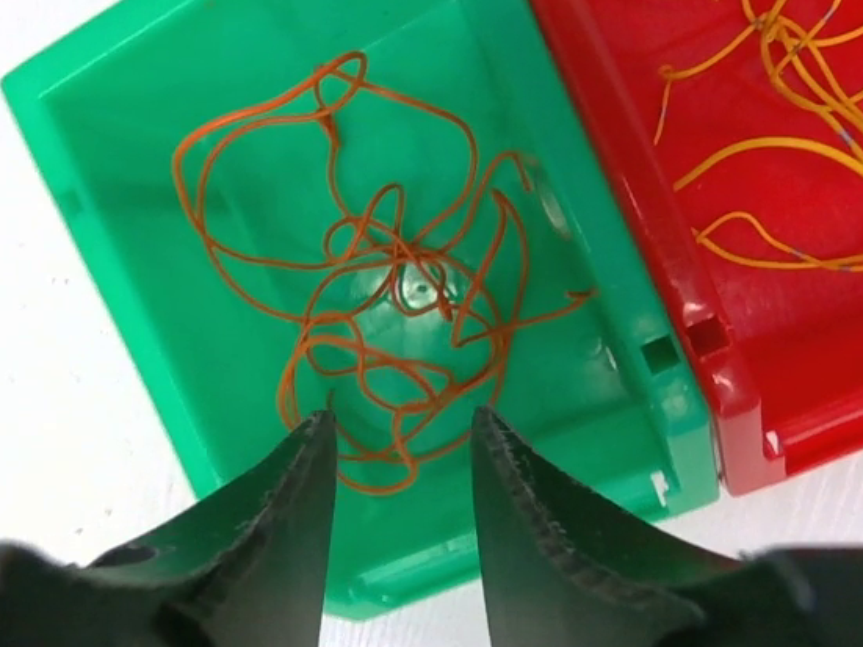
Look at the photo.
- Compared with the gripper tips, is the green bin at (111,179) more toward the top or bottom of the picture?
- top
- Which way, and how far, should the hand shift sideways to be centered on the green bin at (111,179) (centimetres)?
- left: 7.6 cm
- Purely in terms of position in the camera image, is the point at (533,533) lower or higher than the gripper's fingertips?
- lower
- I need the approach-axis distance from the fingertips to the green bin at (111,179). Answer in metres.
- 0.063 m
